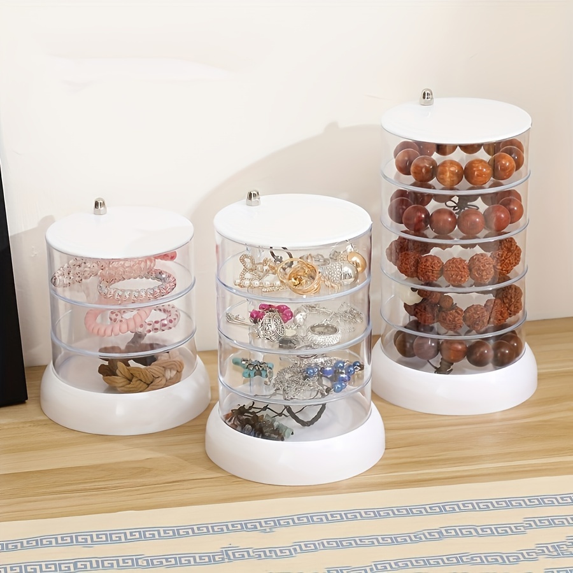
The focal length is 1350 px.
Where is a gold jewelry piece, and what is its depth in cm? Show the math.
Pixel: (299, 275)
Opposite edges: (278, 265), (319, 286)
Size in pixels = √((319 - 278)² + (286 - 265)²) = 46 px
Actual size ≈ 2.8 cm
Depth = focal length · actual size / size in pixels = 1350 · 2.8 / 46 = 82.2 cm
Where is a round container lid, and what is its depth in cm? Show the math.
Pixel: (292, 221)
Opposite edges: (213, 221), (371, 220)
Size in pixels = √((371 - 213)² + (221 - 220)²) = 158 px
Actual size ≈ 9.6 cm
Depth = focal length · actual size / size in pixels = 1350 · 9.6 / 158 = 82.0 cm
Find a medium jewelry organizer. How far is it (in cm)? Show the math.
Pixel: (454, 258)
Opposite edges: (454, 100), (454, 413)
Size in pixels = 413 - 100 = 313 px
Actual size ≈ 20.8 cm
Depth = focal length · actual size / size in pixels = 1350 · 20.8 / 313 = 89.7 cm
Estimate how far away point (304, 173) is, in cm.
96.4
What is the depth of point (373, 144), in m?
0.966
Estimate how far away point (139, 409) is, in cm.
88.3
